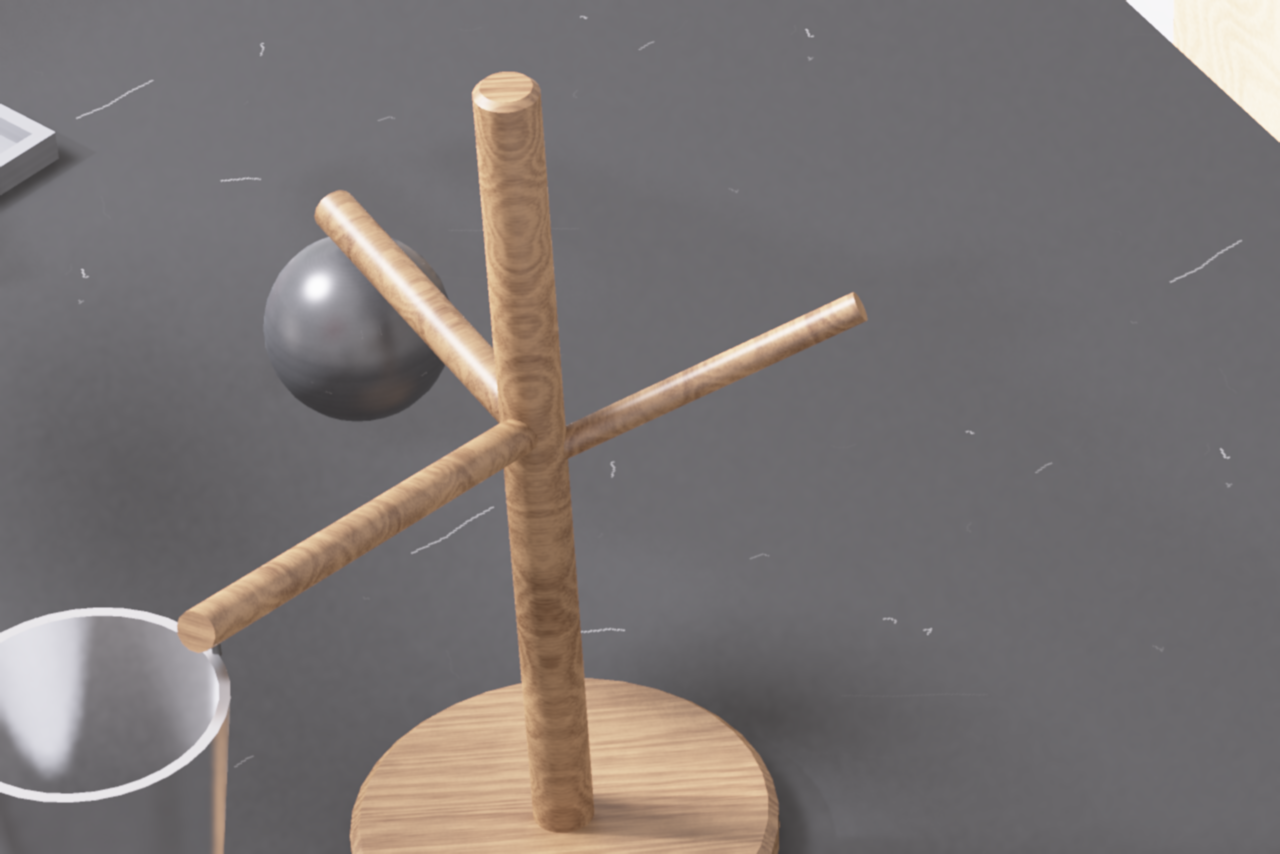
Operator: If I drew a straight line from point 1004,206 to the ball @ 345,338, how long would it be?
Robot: approx. 0.37 m
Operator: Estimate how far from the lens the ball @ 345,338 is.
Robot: approx. 1.61 m
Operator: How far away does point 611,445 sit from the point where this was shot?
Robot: approx. 1.80 m
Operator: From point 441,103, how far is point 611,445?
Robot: approx. 0.21 m
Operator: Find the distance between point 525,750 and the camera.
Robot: approx. 1.67 m
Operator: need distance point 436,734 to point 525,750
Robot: approx. 0.03 m
